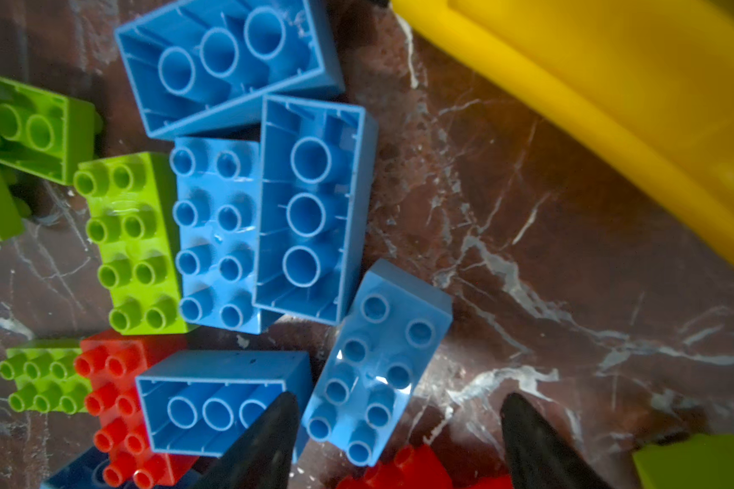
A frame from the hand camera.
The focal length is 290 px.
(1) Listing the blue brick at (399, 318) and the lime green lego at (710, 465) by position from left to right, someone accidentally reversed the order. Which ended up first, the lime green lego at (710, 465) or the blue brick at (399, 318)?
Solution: the lime green lego
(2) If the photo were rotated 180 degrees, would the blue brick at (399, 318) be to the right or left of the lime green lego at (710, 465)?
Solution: right
